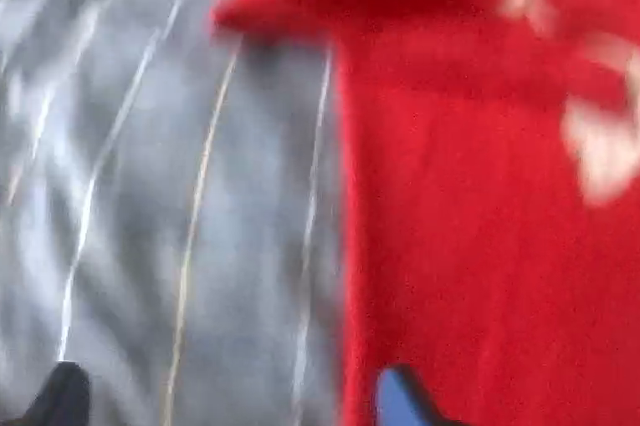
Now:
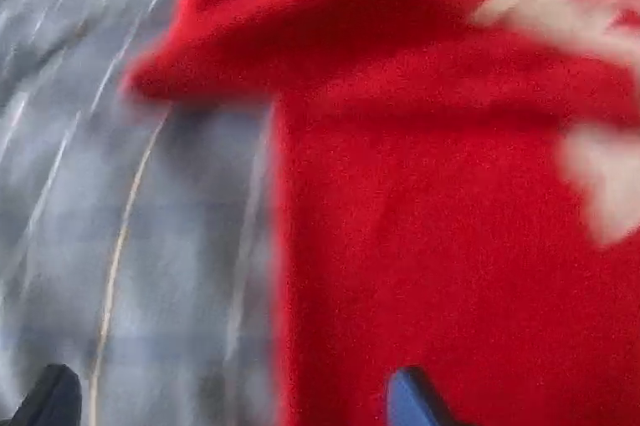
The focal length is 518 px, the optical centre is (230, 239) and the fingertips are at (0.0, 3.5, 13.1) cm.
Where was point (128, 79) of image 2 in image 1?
[208, 9]
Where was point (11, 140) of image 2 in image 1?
[86, 49]
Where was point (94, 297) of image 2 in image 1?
[186, 189]
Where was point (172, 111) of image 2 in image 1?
[240, 39]
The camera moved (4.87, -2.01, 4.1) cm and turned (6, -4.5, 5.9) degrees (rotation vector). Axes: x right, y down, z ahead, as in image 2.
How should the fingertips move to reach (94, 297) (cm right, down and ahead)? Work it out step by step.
In image 1: (186, 189)
Lens distortion: small
Without the rotation = (186, 189) rotated by (-6, 4.5, -5.9) degrees = (225, 246)
Shift in x = 225 - 94 = 131 px
Pixels from centre = 225 - 230 = -5 px
Depth = (focal length * move right - pixels from centre * move ahead) / shift = (518 * 4.87 - (-5) * 4.1) / 131 = (2522.66 - (-20.5)) / 131 = 2543.16 / 131 = 19.4 cm
Right of the camera = (x - centre x) * depth / focal length = (94 - 230) * 19.4 / 518 = -5.1 cm
Down from the camera = (y - centre y) * depth / focal length = (297 - 239) * 19.4 / 518 = 2.2 cm
From the fingertips = (right, down, depth) - fingertips = (-5.1, 2.2, 19.4) - (0.0, 3.5, 13.1) = (-5.1, -1.3, 6.3) cm
Is that point where the fingertips would close? no
